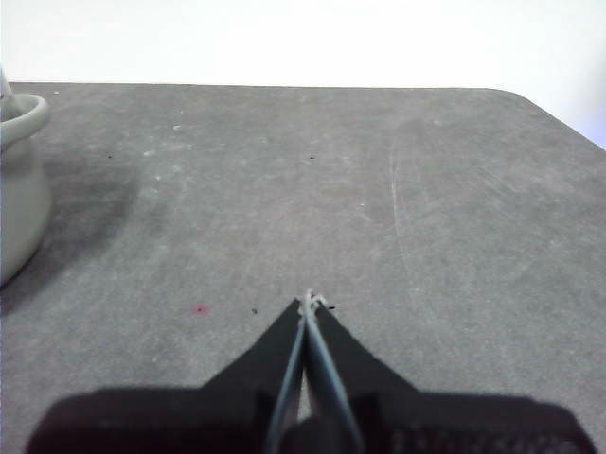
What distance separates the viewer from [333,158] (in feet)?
1.63

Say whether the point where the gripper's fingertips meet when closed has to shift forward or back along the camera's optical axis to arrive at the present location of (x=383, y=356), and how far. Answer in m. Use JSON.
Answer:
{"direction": "forward", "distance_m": 0.127}

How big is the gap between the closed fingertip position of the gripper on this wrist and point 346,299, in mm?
170

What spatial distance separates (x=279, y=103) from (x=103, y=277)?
42.3 cm

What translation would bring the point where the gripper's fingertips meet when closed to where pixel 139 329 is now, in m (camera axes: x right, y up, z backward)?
(-0.108, -0.040, -0.137)

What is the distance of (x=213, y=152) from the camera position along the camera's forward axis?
0.50 meters

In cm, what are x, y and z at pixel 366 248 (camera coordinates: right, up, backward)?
(4.6, -1.9, -35.2)

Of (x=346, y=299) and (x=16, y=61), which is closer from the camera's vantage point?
(x=346, y=299)

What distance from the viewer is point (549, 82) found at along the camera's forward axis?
2.417ft

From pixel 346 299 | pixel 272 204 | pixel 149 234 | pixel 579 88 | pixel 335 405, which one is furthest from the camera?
pixel 579 88

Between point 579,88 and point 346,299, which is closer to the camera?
point 346,299

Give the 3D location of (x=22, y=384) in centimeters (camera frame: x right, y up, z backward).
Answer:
(-15.9, -8.8, -23.5)

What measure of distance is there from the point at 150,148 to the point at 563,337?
1.468 feet

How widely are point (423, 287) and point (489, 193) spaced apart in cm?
17.5

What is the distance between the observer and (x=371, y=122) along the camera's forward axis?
598 mm

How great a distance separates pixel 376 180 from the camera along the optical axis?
45.3 centimetres

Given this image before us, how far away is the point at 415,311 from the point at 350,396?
0.23m

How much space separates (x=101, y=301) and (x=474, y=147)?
0.45 metres

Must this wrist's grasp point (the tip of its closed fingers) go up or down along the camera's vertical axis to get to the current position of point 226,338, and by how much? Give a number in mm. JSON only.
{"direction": "down", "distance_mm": 45}

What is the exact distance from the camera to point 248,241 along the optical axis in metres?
0.35

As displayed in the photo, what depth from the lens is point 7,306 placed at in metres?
0.28

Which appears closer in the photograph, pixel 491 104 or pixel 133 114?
pixel 133 114

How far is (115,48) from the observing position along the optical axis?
0.68 metres

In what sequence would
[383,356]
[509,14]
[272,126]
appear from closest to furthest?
[383,356] < [272,126] < [509,14]

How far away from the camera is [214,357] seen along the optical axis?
10.07 inches

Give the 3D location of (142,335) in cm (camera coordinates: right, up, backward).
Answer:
(-10.5, -6.9, -26.7)

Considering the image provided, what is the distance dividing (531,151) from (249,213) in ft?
1.19
